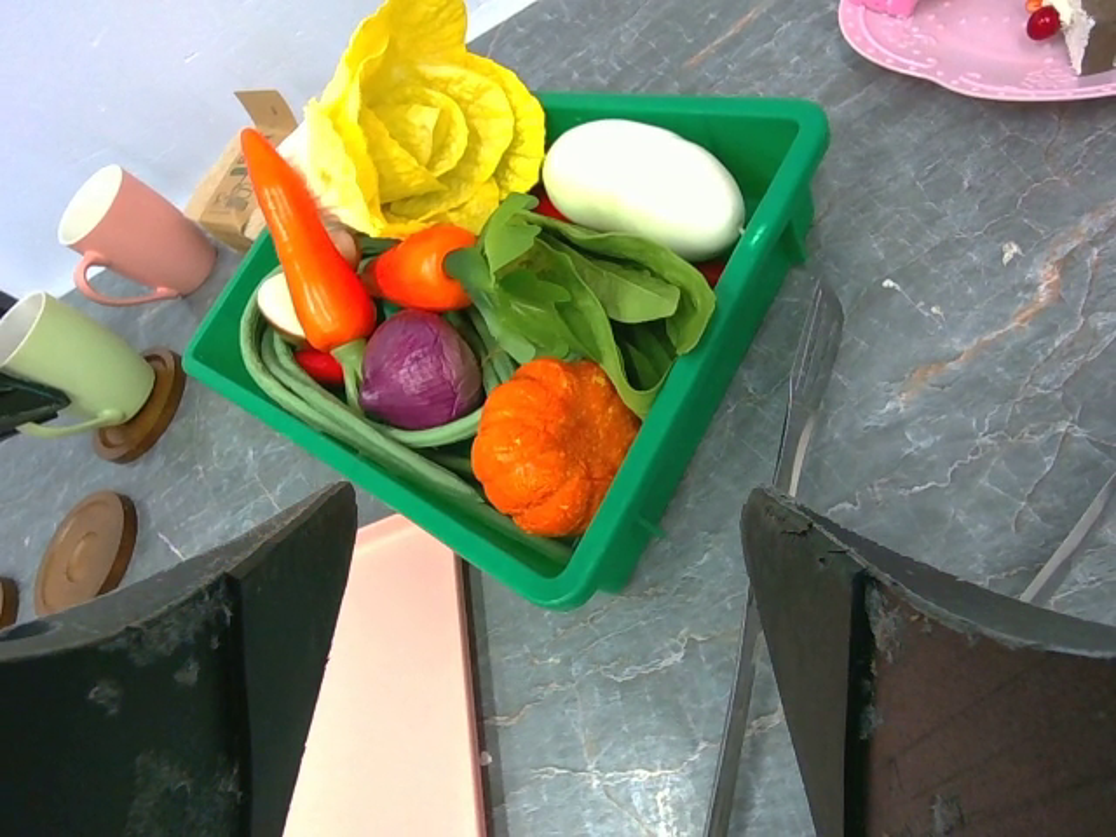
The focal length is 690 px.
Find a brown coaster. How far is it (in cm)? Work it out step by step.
Pixel: (122, 443)
Edge pixels: (113, 460), (177, 354)
Size in pixels = sqrt((177 - 113)**2 + (460 - 354)**2) = 124 px
Real size ~ 10.4 cm
Distance = focal length * real size / size in pixels = 690 * 10.4 / 124 = 57.9 cm
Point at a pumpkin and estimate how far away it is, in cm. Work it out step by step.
Pixel: (555, 431)
Edge pixels: (510, 517), (588, 361)
Size in pixels = sqrt((588 - 510)**2 + (517 - 361)**2) = 174 px
Real size ~ 7.6 cm
Distance = focal length * real size / size in pixels = 690 * 7.6 / 174 = 30.1 cm
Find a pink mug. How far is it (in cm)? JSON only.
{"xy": [117, 222], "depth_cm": 56.3}
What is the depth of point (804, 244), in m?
0.331
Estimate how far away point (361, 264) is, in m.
0.472
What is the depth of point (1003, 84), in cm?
31.1
